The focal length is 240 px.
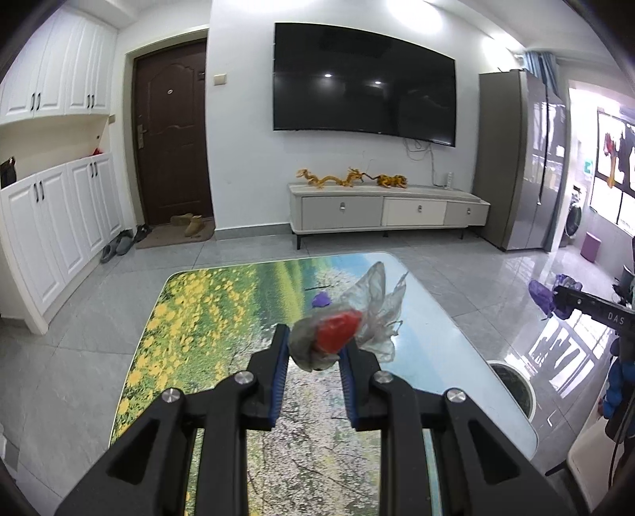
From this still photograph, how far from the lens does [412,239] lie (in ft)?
6.360

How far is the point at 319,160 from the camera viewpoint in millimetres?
1695

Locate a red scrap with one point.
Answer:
(337,328)

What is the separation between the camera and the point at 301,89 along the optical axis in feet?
4.418

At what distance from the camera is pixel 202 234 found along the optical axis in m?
1.960

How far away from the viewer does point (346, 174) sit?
178.4cm

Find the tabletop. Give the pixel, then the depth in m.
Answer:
[191, 318], 0.415 m

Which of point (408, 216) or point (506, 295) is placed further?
point (408, 216)

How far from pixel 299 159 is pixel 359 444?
69.40 inches

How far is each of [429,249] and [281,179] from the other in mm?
1257

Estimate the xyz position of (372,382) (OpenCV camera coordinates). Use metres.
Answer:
(0.020, 0.038, 0.074)

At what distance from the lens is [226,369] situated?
0.322 metres

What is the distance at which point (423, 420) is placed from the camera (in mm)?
62

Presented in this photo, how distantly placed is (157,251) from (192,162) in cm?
96.1

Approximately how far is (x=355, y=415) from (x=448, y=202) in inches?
82.77

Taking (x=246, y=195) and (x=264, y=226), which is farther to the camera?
(x=264, y=226)

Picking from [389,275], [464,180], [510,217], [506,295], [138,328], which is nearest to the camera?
[389,275]

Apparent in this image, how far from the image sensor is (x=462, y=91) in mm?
1524

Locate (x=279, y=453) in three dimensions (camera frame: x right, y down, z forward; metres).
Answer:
(-0.039, 0.213, 0.218)
